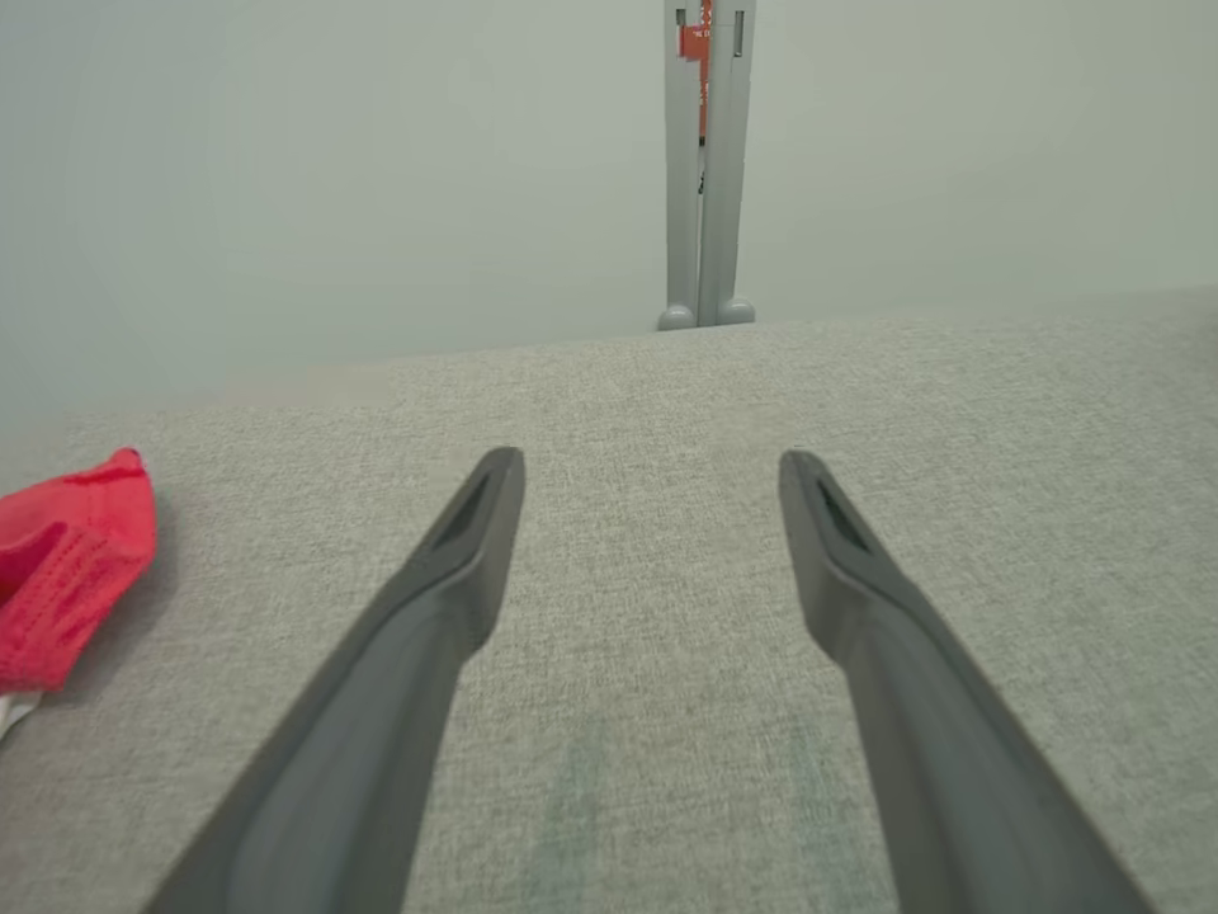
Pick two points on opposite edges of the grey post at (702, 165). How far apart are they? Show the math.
Physical span ≈ 7.4 cm
Edge pixels: (666, 165), (744, 165)
Apparent span = 744 - 666 = 78 px
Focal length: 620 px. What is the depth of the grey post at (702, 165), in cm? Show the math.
Distance from the camera = focal length · physical span / apparent span = 620 · 7.4 / 78 = 58.8 cm
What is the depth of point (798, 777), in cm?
13.2
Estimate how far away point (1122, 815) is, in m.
0.123
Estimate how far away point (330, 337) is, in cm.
60.0
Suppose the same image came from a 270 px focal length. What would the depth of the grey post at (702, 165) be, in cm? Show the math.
Distance from the camera = focal length · physical span / apparent span = 270 · 7.4 / 78 = 25.6 cm
